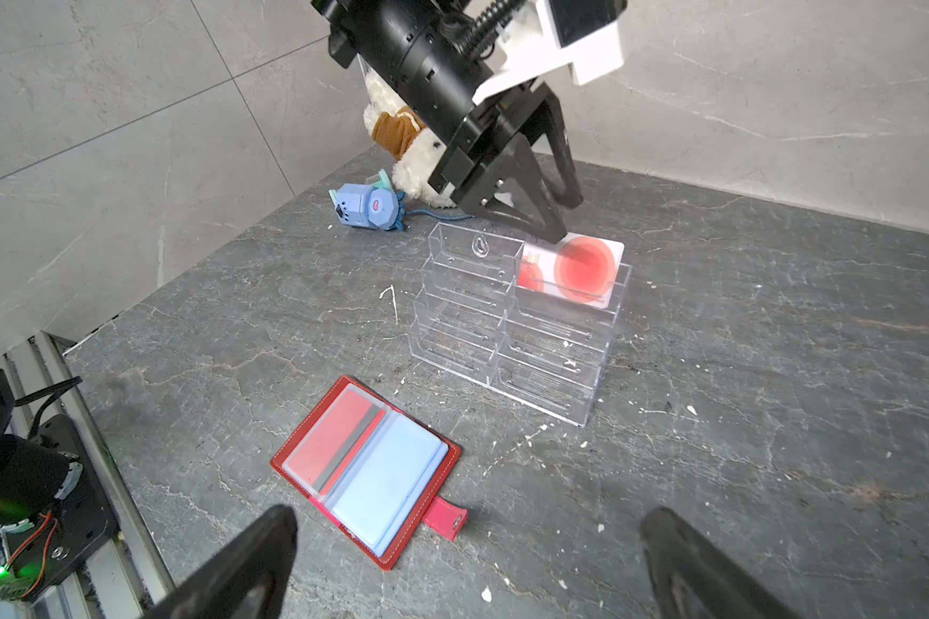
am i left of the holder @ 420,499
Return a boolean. False
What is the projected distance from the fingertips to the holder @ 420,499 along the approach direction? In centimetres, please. About 14.4 centimetres, forward only.
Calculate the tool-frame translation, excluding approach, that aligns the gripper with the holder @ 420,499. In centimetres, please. You'd move 4.1 centimetres left and 17.6 centimetres down.
